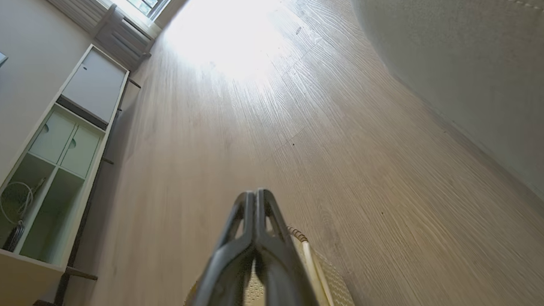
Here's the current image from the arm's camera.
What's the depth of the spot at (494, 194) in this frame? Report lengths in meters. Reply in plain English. The depth is 0.456 m.
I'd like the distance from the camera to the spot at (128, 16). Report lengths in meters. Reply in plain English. 3.288 m, roughly.
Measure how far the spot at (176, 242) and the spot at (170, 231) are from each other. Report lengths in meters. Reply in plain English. Roughly 0.076 m.
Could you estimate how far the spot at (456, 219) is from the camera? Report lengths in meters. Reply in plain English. Roughly 0.472 m.
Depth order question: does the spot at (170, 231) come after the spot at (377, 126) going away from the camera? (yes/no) Yes
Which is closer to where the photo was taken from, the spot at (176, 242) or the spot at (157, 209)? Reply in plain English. Should be the spot at (176, 242).
